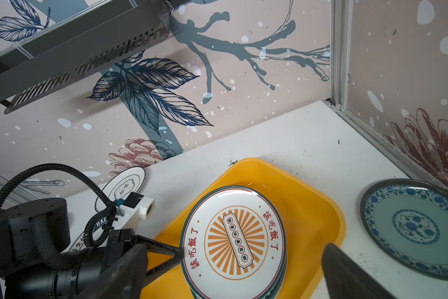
Operator: Current distance from fingertips to the blue-green patterned plate seen at (421,223)? In mm, please. Format: JSON
Robot: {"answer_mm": 360}
